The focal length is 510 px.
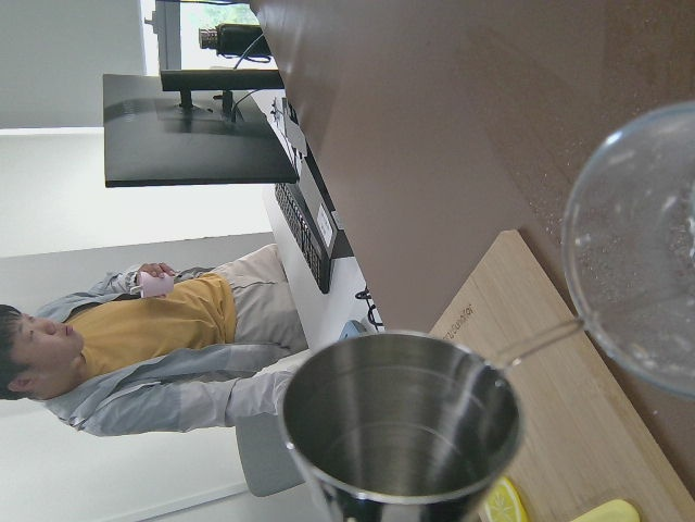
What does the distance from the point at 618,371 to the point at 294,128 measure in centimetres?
91.0

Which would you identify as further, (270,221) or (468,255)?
(270,221)

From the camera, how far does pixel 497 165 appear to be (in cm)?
44.9

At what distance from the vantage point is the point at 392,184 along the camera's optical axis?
638 mm

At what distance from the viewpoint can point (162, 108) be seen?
3.365ft

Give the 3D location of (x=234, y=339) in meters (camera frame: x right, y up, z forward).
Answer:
(-0.342, -0.227, 1.516)

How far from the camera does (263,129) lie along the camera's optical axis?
3.326ft

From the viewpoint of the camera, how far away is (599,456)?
1.178 ft

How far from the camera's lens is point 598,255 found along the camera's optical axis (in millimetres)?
134

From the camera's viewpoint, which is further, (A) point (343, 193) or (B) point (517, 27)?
(A) point (343, 193)

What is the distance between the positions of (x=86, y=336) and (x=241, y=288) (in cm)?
45.2

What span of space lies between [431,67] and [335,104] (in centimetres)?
28.1

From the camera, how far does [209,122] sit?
1.001 metres

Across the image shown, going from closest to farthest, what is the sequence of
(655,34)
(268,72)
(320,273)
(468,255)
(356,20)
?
(655,34) → (468,255) → (356,20) → (268,72) → (320,273)

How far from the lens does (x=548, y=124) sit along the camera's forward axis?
389 mm

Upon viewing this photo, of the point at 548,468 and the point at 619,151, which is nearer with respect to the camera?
the point at 619,151

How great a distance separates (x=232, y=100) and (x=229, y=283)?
669mm

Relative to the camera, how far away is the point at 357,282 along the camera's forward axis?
3.400 ft

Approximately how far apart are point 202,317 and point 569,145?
125.8cm

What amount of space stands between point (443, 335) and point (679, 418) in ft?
0.799

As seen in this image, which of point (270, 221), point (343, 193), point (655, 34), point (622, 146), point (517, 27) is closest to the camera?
point (622, 146)

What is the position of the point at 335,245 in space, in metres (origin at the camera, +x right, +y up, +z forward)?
(-0.025, 0.036, 0.965)

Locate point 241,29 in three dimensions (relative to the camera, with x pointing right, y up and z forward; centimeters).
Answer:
(-24.7, 54.4, 117.3)
